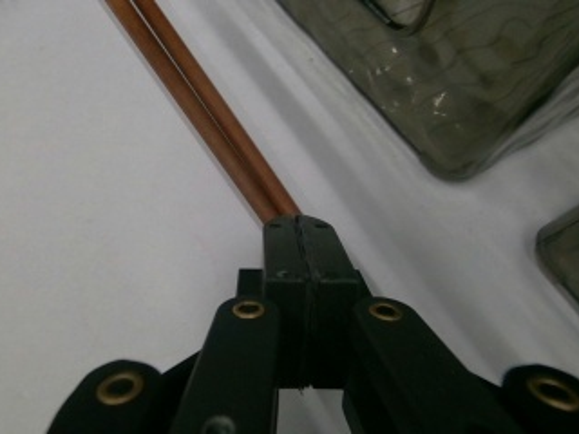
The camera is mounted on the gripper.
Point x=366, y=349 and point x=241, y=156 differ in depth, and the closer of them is point x=366, y=349.
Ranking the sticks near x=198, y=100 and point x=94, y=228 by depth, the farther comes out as the sticks near x=198, y=100.
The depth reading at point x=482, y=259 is 4.7 in.
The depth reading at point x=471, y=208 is 5.0 in.
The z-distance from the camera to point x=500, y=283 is 4.6 in.
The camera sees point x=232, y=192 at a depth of 4.7 in.
